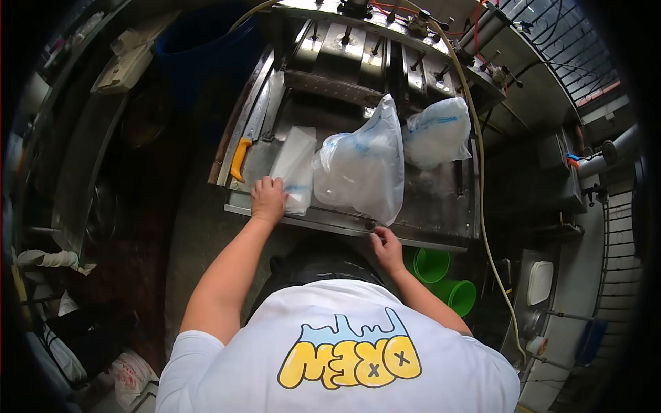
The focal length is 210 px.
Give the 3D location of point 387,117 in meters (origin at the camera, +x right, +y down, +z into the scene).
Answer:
(0.109, -0.164, 0.337)

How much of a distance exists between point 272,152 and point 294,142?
79 millimetres

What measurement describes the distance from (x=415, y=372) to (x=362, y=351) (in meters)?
0.062

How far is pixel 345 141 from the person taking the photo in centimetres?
40.7

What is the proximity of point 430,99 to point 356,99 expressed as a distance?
292mm

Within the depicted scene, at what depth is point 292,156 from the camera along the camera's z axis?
2.020ft

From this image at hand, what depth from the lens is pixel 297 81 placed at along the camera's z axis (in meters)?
0.606

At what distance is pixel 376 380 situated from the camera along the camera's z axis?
15.0 cm

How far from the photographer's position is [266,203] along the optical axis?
52.9 cm

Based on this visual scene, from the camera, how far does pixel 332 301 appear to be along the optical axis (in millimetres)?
280

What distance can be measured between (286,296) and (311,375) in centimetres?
16.8

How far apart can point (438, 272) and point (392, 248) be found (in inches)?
35.78

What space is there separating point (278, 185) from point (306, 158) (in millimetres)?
132

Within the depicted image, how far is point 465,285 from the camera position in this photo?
120.4 cm

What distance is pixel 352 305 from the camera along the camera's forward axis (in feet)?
0.875

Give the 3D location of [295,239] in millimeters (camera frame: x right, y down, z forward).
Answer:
(-197, 186, 1369)

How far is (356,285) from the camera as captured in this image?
320 millimetres

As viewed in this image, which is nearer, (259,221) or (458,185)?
(259,221)

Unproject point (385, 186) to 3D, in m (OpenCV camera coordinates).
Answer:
(0.100, -0.040, 0.346)
